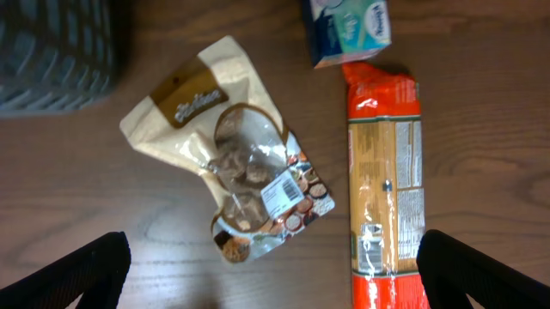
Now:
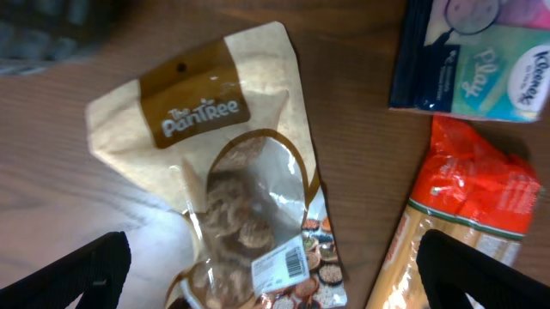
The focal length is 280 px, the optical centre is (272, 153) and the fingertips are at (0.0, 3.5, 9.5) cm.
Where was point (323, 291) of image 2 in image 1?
[317, 204]
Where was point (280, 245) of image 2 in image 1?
[276, 178]
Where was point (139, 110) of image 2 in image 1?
[157, 111]
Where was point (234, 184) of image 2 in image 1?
[232, 143]
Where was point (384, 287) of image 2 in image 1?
[355, 184]
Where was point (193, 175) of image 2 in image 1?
[205, 138]
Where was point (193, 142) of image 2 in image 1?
[199, 118]
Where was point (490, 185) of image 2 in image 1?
[386, 91]
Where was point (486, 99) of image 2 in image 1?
[359, 39]
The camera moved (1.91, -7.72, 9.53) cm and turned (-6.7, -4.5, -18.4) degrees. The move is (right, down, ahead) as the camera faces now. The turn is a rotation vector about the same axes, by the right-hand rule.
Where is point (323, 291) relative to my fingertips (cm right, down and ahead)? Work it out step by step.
In image 1: (317, 204)
Lens distortion: small
With the camera's turn undone = (317, 204) rotated by (6.7, 4.5, 18.4) degrees = (325, 187)
Parallax in y = 187 - 291 = -104 px
Pixels from centre = 187 - 153 = 34 px
Depth = (focal length * move down - pixels from centre * move ahead) / parallax = (280 * (-7.72) - 34 * 9.53) / (-104) = (-2161.6 - 324.02) / (-104) = -2485.62 / (-104) = 23.9 cm
Right of the camera ≈ 4.4 cm
Down from the camera ≈ 11.9 cm
From the fingertips = (right, down, depth) - fingertips = (4.4, 11.9, 23.9) - (0.0, 3.5, 9.5) = (4.4, 8.4, 14.4) cm
Between the fingers? no
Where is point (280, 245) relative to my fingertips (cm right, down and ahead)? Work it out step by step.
In image 1: (276, 178)
Lens distortion: small
With the camera's turn undone = (276, 178) rotated by (6.7, 4.5, 18.4) degrees = (295, 149)
Parallax in y = 149 - 245 = -96 px
Pixels from centre = 149 - 153 = -4 px
Depth = (focal length * move down - pixels from centre * move ahead) / parallax = (280 * (-7.72) - (-4) * 9.53) / (-96) = (-2161.6 - (-38.12)) / (-96) = -2123.48 / (-96) = 22.1 cm
Right of the camera = (x - centre x) * depth / focal length = (280 - 272) * 22.1 / 280 = 0.6 cm
Down from the camera = (y - centre y) * depth / focal length = (245 - 153) * 22.1 / 280 = 7.3 cm
From the fingertips = (right, down, depth) - fingertips = (0.6, 7.3, 22.1) - (0.0, 3.5, 9.5) = (0.6, 3.8, 12.6) cm
Between the fingers? no
